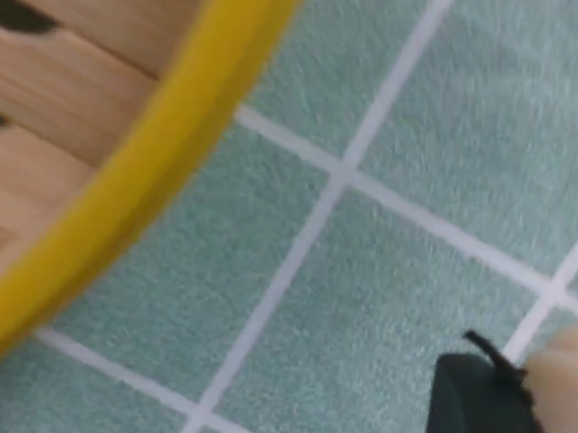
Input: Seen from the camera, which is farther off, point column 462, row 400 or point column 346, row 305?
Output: Point column 346, row 305
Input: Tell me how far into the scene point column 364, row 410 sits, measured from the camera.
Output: 0.170 m
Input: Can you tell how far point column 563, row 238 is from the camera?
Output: 0.164 m
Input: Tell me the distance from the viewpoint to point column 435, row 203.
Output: 0.161 m
